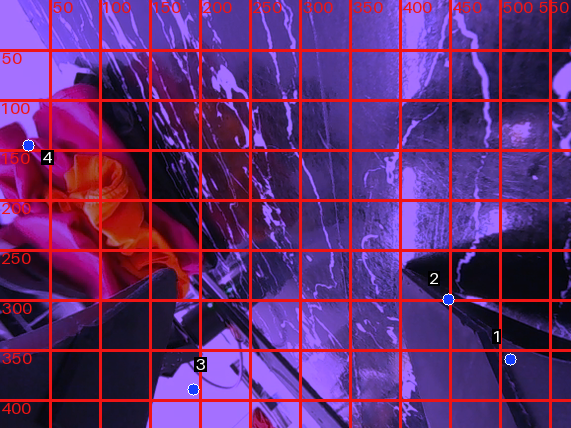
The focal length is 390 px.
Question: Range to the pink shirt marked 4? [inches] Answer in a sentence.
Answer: Relative to the camera, the pink shirt marked 4 sits at a depth of 14.1in.

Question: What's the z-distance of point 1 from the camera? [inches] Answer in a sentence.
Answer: The camera sees point 1 at a depth of 2.8in.

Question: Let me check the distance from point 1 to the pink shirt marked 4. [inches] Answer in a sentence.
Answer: The 3D distance between point 1 and the pink shirt marked 4 comes to 16.2in.

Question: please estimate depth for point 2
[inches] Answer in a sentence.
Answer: The distance between the lens and point 2 is 4.1in.

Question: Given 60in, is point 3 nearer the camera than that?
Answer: No.

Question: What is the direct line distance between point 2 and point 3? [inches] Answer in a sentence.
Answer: The estimated distance from point 3 to point 2 is 106.7in.

